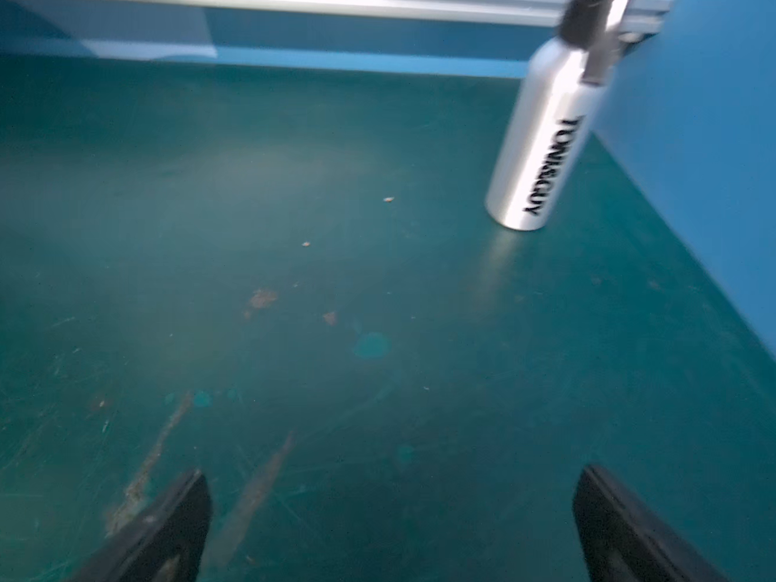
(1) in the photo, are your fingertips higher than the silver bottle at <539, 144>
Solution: No.
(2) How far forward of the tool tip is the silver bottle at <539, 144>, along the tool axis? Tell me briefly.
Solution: I'd say 0.206 m.
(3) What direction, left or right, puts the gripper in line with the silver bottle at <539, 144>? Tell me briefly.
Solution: I'm going with right.
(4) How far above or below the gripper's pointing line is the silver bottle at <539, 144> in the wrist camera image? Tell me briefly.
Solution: Jog 0.045 m up.
